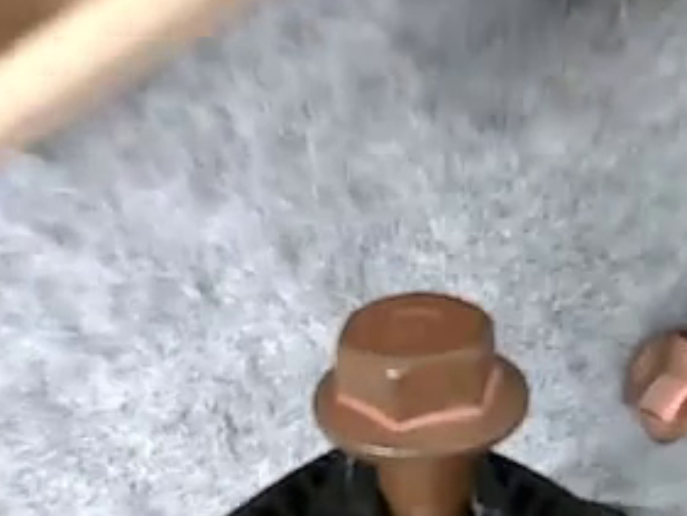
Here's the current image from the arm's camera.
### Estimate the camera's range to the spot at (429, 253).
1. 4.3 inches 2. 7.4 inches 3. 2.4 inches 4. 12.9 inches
2.

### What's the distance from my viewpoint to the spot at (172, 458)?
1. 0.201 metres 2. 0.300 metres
1.

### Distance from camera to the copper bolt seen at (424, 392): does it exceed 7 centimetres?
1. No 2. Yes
2.

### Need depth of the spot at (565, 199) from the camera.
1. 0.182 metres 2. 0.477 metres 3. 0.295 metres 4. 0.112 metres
1.

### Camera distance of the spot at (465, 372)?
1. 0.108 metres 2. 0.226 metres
1.

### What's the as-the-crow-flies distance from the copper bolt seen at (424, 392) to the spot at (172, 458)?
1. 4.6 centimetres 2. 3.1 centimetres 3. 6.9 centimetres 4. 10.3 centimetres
4.

